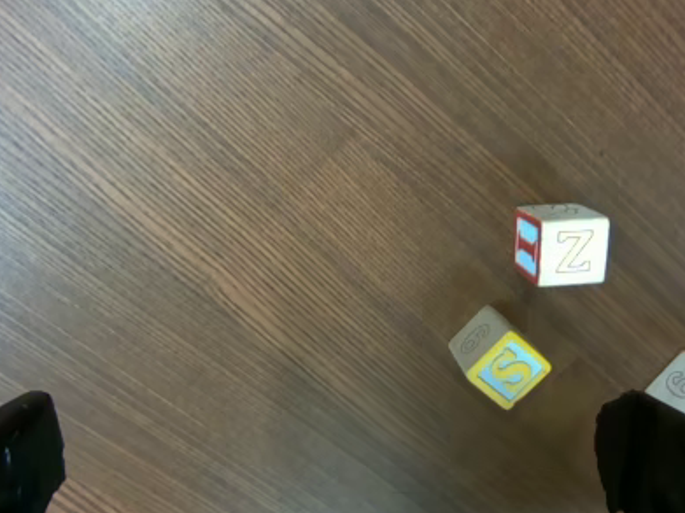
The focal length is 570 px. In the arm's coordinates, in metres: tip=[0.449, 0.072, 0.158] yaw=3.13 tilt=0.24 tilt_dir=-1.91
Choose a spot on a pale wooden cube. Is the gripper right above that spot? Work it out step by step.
Pale wooden cube: pixel (561, 240)
Where the gripper would land: (309, 212)
Error right in the image: about 0.107 m
Error up in the image: about -0.007 m
Image right, in the arm's axes = (cos(yaw), sin(yaw)) = (cos(3.13), sin(3.13)) = (-1.000, 0.012)
Image up, in the arm's axes = (-sin(yaw), cos(yaw)) = (-0.012, -1.000)
Move = error right * image right + error up * image up = 0.107 * (-1.000, 0.012) + (-0.007) * (-0.012, -1.000) = (-0.107, 0.008) m
Target = tip + move = (0.449, 0.072) + (-0.107, 0.008) = (0.342, 0.080) m
Distance to move = sqrt((-0.107)^2 + 0.008^2) = 0.107 m
Lined up (within 0.02 m)? 0.107 >= 0.02, so no
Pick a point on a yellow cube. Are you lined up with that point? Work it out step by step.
Yellow cube: pixel (503, 363)
Where the gripper would land: (309, 212)
Error right in the image: about 0.087 m
Error up in the image: about -0.063 m
Image right, in the arm's axes = (cos(yaw), sin(yaw)) = (cos(3.13), sin(3.13)) = (-1.000, 0.012)
Image up, in the arm's axes = (-sin(yaw), cos(yaw)) = (-0.012, -1.000)
Move = error right * image right + error up * image up = 0.087 * (-1.000, 0.012) + (-0.063) * (-0.012, -1.000) = (-0.086, 0.064) m
Target = tip + move = (0.449, 0.072) + (-0.086, 0.064) = (0.363, 0.136) m
Distance to move = sqrt((-0.086)^2 + 0.064^2) = 0.107 m
Lined up (within 0.02 m)? 0.107 >= 0.02, so no
